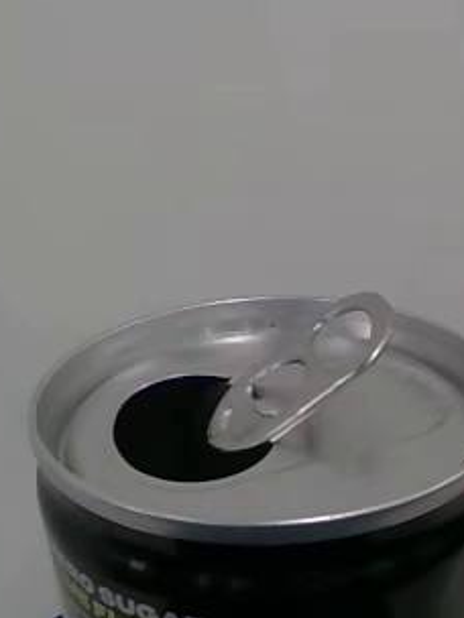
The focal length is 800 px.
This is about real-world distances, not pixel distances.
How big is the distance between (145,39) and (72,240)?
55 mm

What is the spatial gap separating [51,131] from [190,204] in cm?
4.1

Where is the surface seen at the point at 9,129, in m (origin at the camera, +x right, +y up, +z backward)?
(-0.055, 0.044, -0.205)

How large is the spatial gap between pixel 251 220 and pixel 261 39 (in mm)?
49

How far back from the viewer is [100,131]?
0.21m

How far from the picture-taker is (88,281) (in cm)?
22.3

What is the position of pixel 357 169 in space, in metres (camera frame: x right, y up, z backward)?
(0.037, 0.041, -0.238)

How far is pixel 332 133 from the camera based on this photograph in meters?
0.23

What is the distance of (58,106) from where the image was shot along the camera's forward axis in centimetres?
20.7

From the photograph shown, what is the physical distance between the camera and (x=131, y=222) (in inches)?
8.73

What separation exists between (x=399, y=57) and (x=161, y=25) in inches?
2.75

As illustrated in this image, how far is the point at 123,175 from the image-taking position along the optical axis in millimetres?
217

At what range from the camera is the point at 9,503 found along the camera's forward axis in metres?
0.24

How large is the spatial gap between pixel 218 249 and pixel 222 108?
0.128 feet

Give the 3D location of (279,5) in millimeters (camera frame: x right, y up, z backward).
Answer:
(13, 81, -217)

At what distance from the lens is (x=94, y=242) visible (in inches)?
8.67

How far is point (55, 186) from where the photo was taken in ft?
0.70

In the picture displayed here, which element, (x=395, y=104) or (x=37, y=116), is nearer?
(x=37, y=116)

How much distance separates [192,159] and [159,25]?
3.5 cm
